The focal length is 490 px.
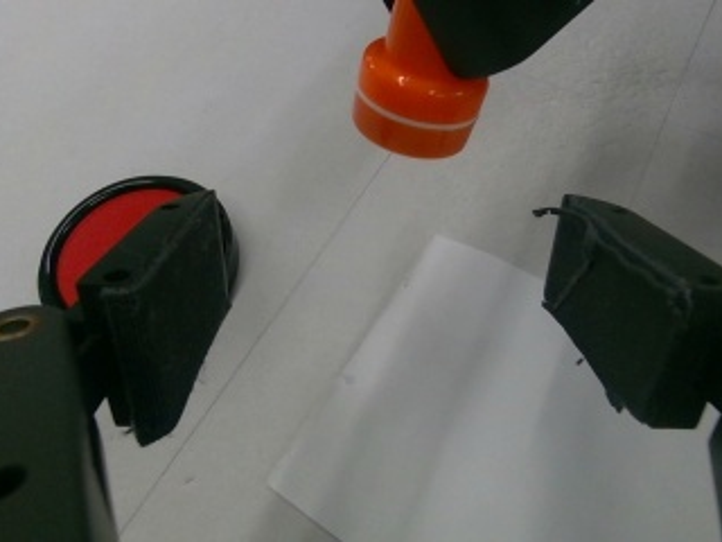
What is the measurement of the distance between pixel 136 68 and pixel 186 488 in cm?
19.9

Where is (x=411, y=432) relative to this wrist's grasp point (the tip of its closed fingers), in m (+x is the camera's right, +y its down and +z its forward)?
(0.012, 0.054, 0.041)

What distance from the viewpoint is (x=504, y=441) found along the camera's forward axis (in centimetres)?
14.6

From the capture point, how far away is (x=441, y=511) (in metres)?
0.14

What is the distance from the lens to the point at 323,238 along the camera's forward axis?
18.5cm

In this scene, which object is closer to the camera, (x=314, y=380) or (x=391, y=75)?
(x=391, y=75)

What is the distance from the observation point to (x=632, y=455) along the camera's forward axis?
0.469 ft

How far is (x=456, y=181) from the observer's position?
195mm

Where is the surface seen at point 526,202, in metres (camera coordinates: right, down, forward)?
(0.064, -0.026, 0.189)

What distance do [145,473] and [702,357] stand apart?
0.15 metres

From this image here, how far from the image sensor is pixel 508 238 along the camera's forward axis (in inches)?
7.14

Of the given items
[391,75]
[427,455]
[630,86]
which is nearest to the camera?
[391,75]

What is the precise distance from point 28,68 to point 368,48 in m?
0.23

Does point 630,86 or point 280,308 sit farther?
point 630,86

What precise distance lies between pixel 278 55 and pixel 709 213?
0.20 metres

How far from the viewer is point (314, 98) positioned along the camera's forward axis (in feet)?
0.73

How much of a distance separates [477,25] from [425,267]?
0.348 ft

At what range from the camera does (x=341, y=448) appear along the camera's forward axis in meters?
0.15

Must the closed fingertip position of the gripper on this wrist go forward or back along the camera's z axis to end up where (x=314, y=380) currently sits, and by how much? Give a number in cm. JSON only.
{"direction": "forward", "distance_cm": 5.1}

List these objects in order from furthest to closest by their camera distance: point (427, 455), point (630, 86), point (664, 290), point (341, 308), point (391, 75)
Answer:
point (630, 86) > point (341, 308) > point (427, 455) > point (391, 75) > point (664, 290)

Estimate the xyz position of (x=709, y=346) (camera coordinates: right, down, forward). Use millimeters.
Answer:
(47, 10, 66)

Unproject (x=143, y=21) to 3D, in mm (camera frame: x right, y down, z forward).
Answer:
(-116, -133, 258)

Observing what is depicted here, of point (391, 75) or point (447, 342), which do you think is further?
point (447, 342)

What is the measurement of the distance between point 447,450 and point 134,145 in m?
0.18

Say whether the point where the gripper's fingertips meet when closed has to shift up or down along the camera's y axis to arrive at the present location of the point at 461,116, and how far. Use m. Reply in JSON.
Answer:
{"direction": "up", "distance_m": 0.025}

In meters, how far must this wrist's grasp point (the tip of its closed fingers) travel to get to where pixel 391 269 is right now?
0.07

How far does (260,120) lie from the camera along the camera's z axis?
21.7 centimetres
